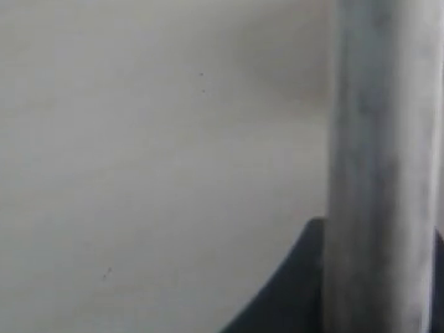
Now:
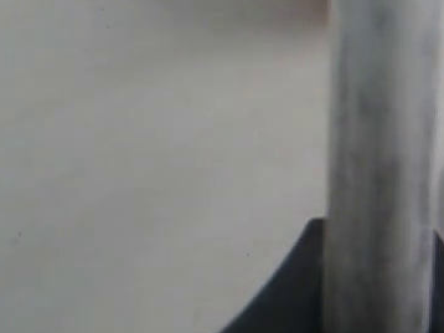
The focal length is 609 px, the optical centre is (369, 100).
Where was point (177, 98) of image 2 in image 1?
[259, 156]
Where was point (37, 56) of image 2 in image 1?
[141, 113]
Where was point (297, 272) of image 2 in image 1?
on the gripper
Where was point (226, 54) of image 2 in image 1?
[305, 120]
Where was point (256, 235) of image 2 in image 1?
hidden
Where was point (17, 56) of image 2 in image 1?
[124, 112]
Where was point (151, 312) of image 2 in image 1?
out of view
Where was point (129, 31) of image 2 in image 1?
[222, 96]
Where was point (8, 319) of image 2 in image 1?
out of view
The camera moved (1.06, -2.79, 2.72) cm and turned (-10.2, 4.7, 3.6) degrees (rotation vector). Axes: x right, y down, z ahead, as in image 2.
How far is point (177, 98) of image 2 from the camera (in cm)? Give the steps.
Same point in image 1: (259, 156)
Lens distortion: small
Corrected for the turn = (259, 156) rotated by (10.2, -4.7, -3.6) degrees = (207, 56)
Shift in y = 56 - 98 = -42 px
Pixels from centre = 56 - 100 = -44 px
Depth = (focal length * move down - pixels from centre * move ahead) / shift = (609 * (-2.79) - (-44) * 2.72) / (-42) = (-1699.11 - (-119.68)) / (-42) = -1579.43 / (-42) = 37.6 cm
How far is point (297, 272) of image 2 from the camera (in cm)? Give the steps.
Same point in image 1: it moves with the camera, so can't triangulate
Depth by eye ≈ 9.3 cm
